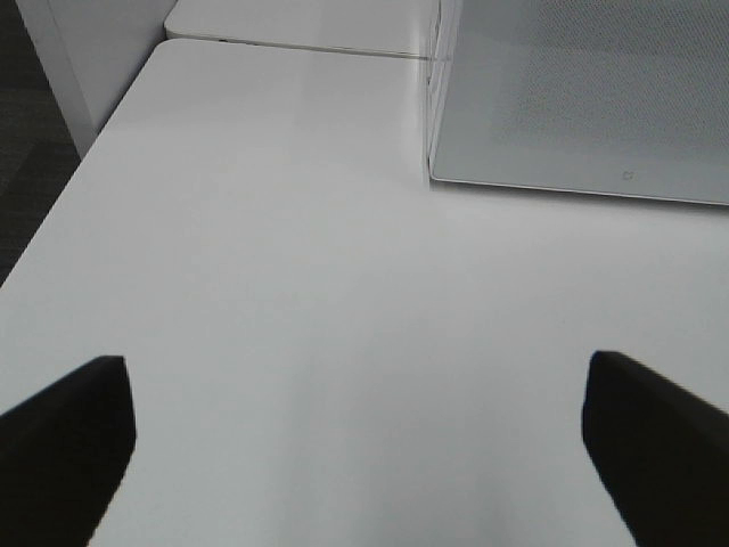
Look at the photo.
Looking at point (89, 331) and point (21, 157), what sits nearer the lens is point (89, 331).
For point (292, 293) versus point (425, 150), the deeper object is point (425, 150).
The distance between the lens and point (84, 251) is 18.3 inches.
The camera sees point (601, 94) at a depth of 17.3 inches.
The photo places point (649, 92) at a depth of 17.2 inches.
